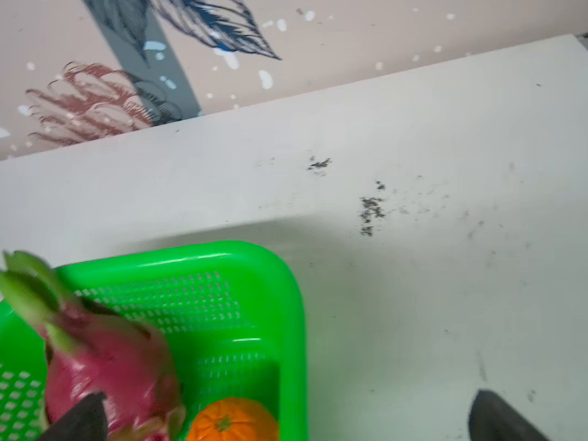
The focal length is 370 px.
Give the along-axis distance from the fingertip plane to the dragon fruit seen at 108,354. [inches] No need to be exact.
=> Approx. 5 inches.
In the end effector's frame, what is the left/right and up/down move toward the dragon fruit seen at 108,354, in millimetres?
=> 128 millimetres left, then 115 millimetres down.
